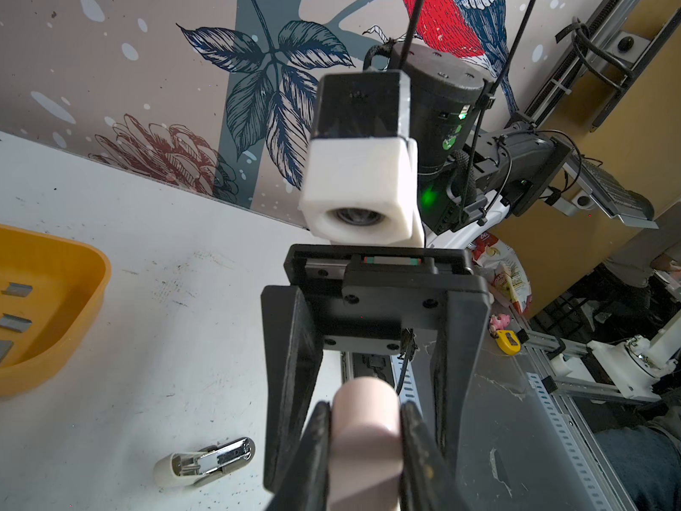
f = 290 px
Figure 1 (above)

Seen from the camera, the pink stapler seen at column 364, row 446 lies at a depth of 7.7 centimetres.
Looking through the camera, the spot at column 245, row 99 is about 55.5 centimetres away.
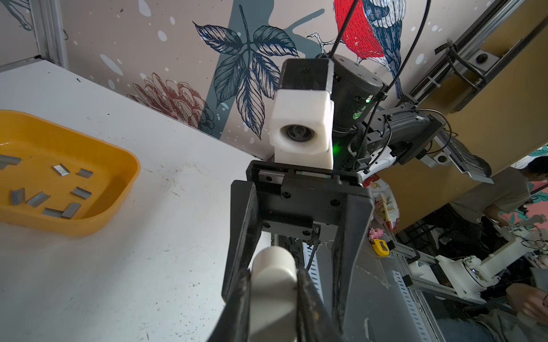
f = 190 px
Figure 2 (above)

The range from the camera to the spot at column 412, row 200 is 108.0 centimetres.
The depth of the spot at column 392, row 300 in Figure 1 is 14.7 centimetres.
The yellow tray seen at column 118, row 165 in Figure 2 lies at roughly 40.4 centimetres from the camera.
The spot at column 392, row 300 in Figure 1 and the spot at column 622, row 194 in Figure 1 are 73.5 centimetres apart.
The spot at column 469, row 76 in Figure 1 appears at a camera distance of 16.6 centimetres.
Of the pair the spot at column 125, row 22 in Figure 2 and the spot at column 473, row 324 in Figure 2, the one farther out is the spot at column 473, row 324 in Figure 2.
